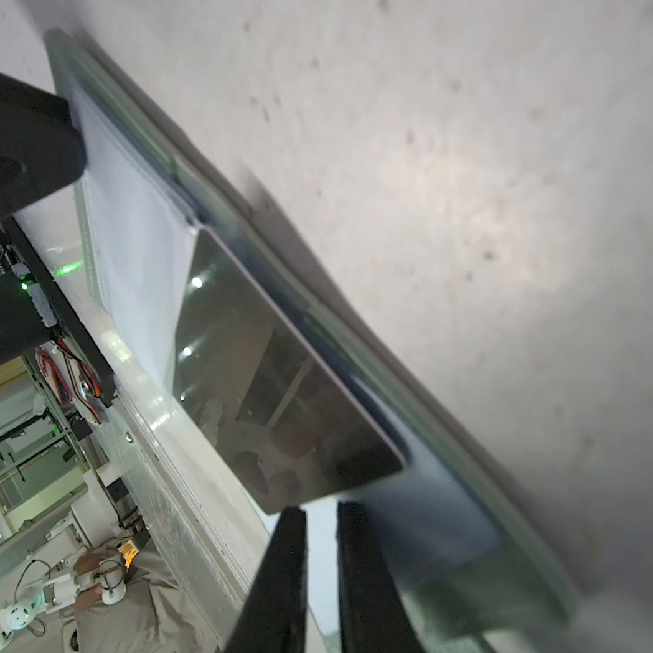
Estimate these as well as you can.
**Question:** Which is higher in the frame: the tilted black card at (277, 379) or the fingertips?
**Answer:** The tilted black card at (277, 379)

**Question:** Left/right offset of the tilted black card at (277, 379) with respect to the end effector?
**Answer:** Left: 1.0 centimetres

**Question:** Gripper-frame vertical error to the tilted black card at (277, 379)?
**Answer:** Up: 2.9 centimetres

